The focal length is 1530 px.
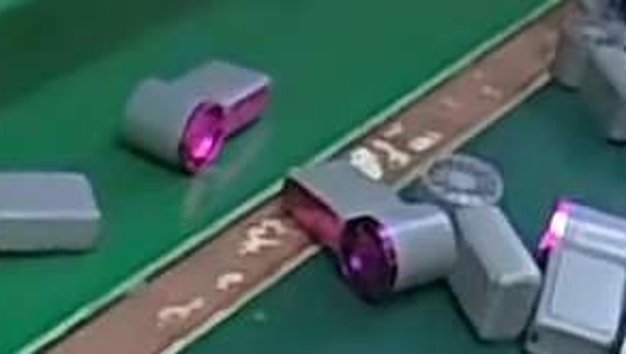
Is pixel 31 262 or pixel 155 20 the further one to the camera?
pixel 155 20

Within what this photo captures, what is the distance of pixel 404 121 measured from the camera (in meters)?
0.879

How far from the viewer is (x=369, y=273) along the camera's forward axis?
0.723 m

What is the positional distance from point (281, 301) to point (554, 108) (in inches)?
10.37

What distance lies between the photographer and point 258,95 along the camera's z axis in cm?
84.2

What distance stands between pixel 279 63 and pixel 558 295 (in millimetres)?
743

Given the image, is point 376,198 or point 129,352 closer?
point 129,352

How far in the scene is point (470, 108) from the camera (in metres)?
0.909

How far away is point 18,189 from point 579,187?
0.335 meters

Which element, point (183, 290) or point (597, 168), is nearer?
point (183, 290)

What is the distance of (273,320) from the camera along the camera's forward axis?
27.78 inches

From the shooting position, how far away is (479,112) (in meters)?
0.914

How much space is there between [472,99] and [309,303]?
0.800 feet

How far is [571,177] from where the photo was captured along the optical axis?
88.6 centimetres

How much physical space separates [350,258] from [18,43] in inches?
14.65

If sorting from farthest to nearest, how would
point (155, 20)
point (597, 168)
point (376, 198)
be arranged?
point (155, 20)
point (597, 168)
point (376, 198)

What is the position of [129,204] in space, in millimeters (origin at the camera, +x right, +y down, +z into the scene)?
(-97, 15, 807)

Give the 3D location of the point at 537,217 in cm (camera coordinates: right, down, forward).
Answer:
(12.5, 2.3, 86.8)

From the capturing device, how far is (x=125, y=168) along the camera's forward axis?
80.6cm

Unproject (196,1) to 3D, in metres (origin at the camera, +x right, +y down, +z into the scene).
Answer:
(-0.087, -0.130, 1.141)

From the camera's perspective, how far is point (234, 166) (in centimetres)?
84.0

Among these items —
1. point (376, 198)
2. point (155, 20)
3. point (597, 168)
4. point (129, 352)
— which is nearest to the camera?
point (129, 352)

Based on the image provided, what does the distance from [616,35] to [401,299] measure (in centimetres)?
31.1
